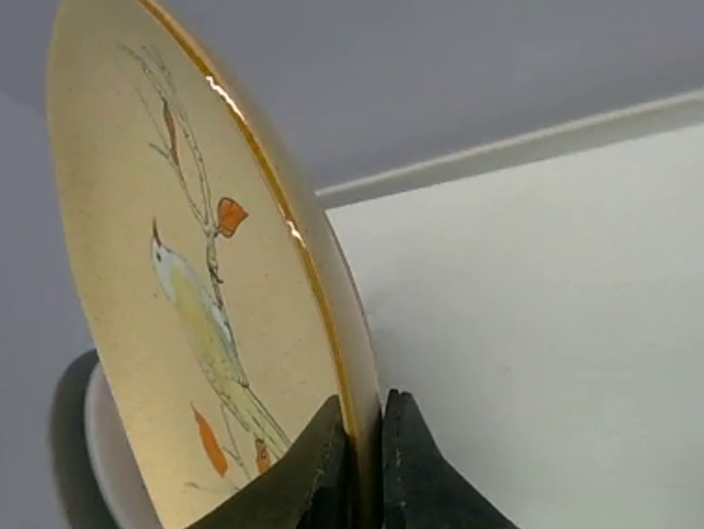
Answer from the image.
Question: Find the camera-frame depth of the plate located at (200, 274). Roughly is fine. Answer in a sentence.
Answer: I'd estimate 199 millimetres.

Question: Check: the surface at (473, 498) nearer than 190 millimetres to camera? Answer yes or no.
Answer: yes

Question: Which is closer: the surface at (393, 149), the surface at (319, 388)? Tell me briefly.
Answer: The surface at (319, 388), it seems.

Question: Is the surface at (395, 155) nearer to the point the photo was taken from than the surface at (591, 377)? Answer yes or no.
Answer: no

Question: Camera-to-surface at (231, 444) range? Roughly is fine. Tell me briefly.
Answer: About 213 millimetres from the camera.

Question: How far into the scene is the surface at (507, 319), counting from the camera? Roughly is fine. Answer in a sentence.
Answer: It's roughly 571 millimetres from the lens.

